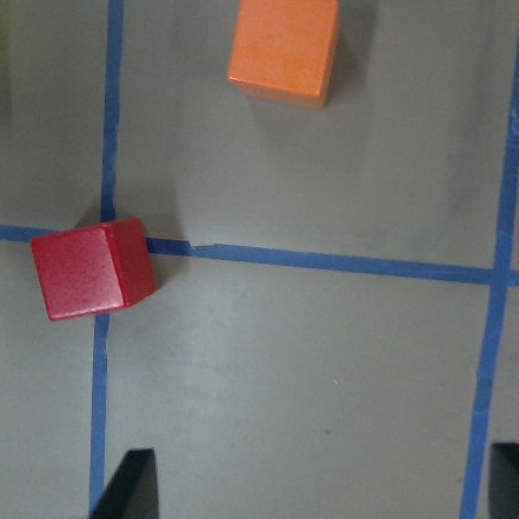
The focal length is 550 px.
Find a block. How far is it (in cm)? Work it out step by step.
Position in the image: (288, 28)
Endpoints: (234, 36), (333, 54)
Span in pixels = √((333 - 234)² + (54 - 36)²) = 101 px
Real span ≈ 5.2 cm
Distance from the camera = focal length × real span / span in pixels = 550 × 5.2 / 101 = 28.3 cm
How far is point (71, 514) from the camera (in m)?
0.381
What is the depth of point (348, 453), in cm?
35.2
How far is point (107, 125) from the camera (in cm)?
34.3
